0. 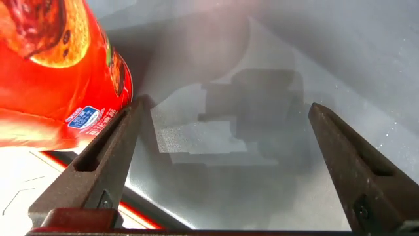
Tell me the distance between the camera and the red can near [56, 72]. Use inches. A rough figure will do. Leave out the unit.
3
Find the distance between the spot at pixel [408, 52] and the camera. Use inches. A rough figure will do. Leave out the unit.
6
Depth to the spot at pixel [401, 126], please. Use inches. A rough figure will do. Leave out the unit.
6
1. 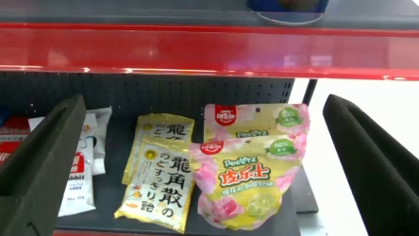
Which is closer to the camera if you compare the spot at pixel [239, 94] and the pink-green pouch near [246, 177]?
pink-green pouch near [246, 177]
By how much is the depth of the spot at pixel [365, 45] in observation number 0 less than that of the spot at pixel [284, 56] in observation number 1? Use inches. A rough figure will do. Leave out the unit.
4
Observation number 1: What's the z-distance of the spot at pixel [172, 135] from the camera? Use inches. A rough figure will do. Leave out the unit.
28
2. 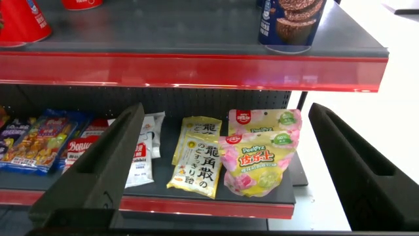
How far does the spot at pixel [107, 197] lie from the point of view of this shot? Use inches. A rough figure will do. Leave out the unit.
3
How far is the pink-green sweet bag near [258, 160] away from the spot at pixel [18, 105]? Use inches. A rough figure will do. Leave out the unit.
35
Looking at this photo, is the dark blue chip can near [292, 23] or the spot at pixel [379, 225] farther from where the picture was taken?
dark blue chip can near [292, 23]
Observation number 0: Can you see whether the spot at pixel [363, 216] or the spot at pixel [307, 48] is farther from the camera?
spot at pixel [307, 48]
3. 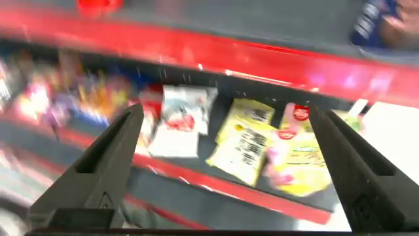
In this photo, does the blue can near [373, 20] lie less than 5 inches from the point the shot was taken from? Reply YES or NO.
NO
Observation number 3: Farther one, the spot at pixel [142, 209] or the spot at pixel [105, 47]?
spot at pixel [142, 209]
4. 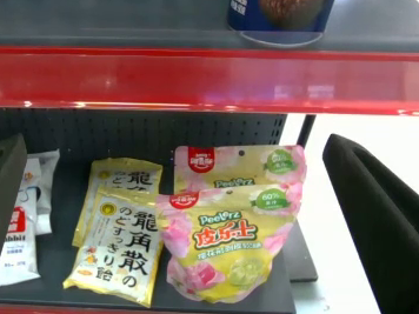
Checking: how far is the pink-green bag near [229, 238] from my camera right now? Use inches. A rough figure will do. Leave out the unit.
20
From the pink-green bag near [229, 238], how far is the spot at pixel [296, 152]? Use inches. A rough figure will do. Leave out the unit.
6
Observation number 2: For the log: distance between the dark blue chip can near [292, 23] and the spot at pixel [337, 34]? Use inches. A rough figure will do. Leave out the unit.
4
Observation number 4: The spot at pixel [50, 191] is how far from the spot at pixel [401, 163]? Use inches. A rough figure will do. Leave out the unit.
57
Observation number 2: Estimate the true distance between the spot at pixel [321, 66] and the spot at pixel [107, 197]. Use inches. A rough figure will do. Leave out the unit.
10
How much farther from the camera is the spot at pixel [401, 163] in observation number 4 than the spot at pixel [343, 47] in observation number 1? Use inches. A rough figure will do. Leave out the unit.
56
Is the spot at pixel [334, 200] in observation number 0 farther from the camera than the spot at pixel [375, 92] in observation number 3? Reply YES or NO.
NO
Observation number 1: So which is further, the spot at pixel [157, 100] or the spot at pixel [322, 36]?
spot at pixel [157, 100]
